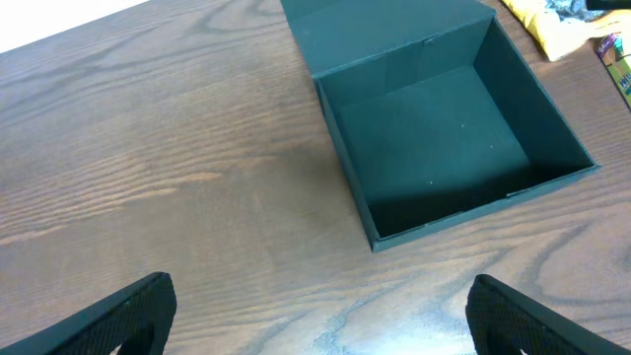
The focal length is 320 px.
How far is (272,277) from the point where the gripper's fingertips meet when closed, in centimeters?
27.7

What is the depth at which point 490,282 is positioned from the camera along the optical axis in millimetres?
85

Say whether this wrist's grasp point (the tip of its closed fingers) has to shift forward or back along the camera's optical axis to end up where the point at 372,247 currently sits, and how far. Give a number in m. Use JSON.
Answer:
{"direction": "forward", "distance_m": 0.241}

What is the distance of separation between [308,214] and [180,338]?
0.196m

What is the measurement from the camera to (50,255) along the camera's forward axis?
0.407m

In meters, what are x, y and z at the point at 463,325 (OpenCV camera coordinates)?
(0.143, 0.146, 0.313)

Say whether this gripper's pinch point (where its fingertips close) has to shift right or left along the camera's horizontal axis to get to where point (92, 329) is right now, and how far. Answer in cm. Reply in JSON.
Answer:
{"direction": "left", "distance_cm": 4.4}

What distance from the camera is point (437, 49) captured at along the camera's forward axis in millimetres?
355

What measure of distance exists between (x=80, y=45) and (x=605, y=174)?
750 millimetres

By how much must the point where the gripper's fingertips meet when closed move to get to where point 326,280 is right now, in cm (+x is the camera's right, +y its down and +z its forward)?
(1.0, 7.7, 25.2)

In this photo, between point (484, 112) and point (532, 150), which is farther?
point (484, 112)

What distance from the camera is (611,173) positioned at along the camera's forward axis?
0.336 m

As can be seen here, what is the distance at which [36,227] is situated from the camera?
42.3 centimetres

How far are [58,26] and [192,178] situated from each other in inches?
15.50

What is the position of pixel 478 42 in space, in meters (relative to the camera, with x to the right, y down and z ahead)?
(0.182, -0.154, 0.361)

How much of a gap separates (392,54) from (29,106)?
551mm

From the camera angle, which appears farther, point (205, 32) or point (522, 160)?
point (205, 32)

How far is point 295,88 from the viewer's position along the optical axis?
43.0 cm

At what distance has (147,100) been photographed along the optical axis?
0.461m

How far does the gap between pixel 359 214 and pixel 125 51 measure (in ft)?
1.460

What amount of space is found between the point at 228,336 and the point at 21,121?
1.517 ft

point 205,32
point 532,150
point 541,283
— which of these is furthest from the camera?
point 205,32

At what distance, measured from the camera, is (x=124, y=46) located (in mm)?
503

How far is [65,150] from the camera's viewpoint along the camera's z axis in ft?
1.494

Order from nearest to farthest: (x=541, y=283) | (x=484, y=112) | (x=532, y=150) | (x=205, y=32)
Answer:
(x=541, y=283) → (x=532, y=150) → (x=484, y=112) → (x=205, y=32)

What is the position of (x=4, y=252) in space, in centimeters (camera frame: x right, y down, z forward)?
(-41.4, 9.9, 41.8)

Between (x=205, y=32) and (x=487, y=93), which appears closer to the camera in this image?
(x=487, y=93)
